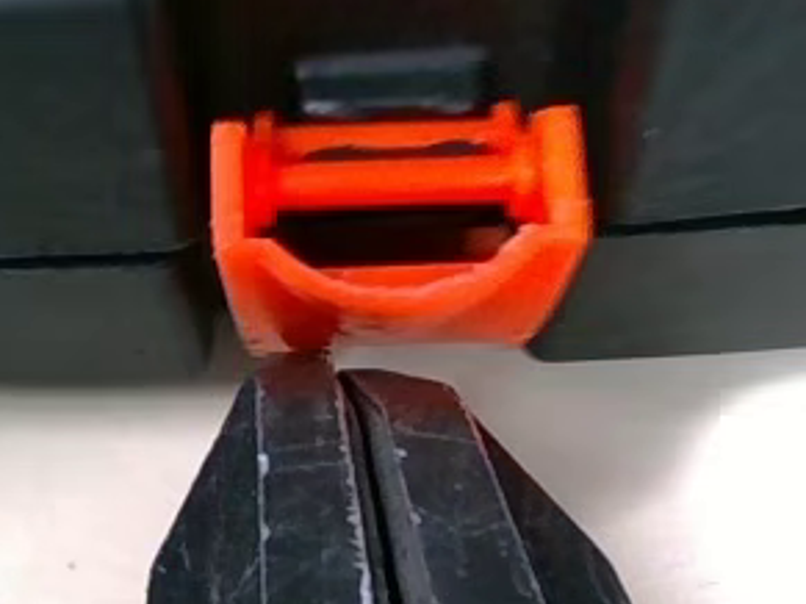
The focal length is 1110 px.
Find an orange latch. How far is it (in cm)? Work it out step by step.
Position in the image: (361, 231)
Endpoints: (214, 236), (590, 219)
Apparent size = sqrt((590 - 214)^2 + (236 - 219)^2) = 376 px
Physical size: about 2.9 cm
Depth = focal length * physical size / apparent size = 1110 * 2.9 / 376 = 8.6 cm
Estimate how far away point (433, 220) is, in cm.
9.3
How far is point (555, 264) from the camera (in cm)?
8.8
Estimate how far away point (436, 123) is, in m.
0.088
